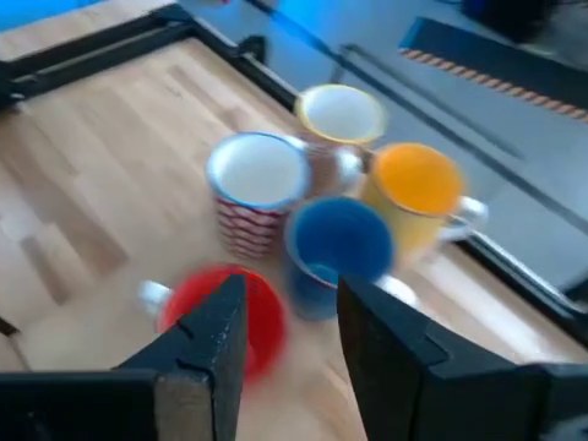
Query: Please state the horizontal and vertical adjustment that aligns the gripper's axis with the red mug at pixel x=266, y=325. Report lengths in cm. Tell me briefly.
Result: About 0.4 cm left and 11.3 cm down.
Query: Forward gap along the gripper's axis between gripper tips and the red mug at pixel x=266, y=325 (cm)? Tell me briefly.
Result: Close to 14.3 cm.
